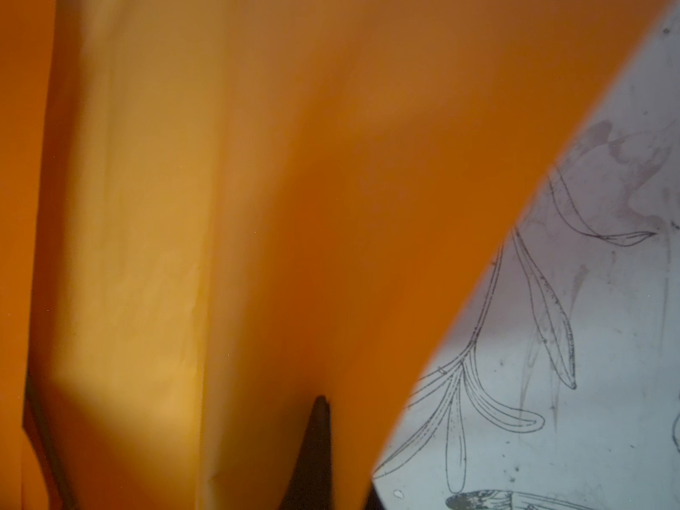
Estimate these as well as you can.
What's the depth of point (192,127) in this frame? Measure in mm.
123 millimeters

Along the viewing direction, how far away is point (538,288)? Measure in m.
0.133 meters

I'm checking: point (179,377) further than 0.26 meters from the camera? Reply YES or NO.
NO

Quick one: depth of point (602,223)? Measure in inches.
5.1 inches

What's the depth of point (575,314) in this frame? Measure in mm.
133 millimeters

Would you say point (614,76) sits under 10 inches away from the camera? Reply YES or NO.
YES

